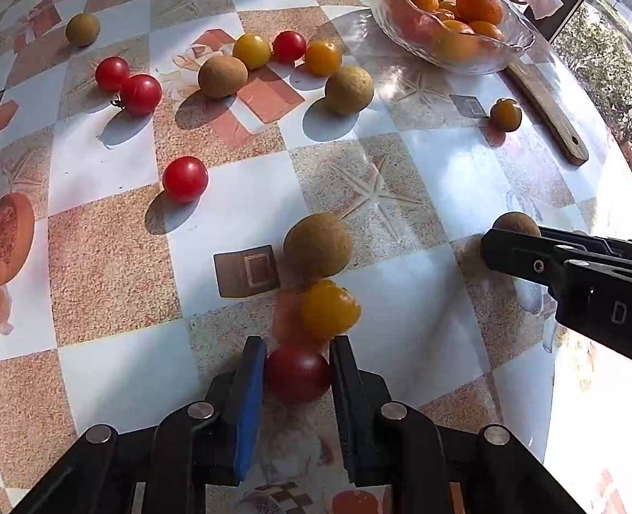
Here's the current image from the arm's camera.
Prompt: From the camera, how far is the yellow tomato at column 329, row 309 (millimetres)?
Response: The camera sees the yellow tomato at column 329, row 309 at a depth of 121 millimeters.

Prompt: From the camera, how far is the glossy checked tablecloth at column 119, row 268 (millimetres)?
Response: The camera sees the glossy checked tablecloth at column 119, row 268 at a depth of 128 millimeters.

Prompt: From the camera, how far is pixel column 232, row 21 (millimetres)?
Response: The camera sees pixel column 232, row 21 at a depth of 185 millimeters.

